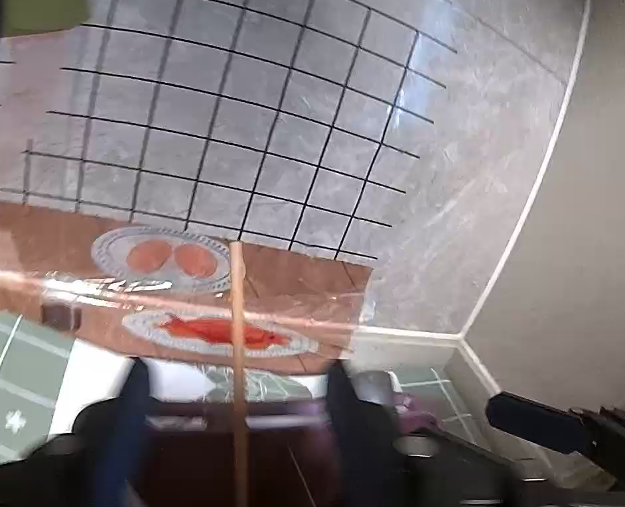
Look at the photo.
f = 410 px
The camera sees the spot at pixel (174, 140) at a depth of 25.1 centimeters.
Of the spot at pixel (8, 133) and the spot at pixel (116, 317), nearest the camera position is the spot at pixel (8, 133).
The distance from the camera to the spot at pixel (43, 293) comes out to 26.2 centimeters.
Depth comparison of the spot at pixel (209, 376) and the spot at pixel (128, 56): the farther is the spot at pixel (209, 376).
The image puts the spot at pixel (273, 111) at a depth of 26.1 centimeters.
